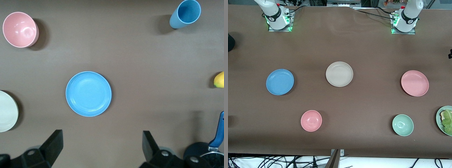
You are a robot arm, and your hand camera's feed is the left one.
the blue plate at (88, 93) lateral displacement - 9.2 cm to the left
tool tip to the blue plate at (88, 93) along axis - 43.6 cm
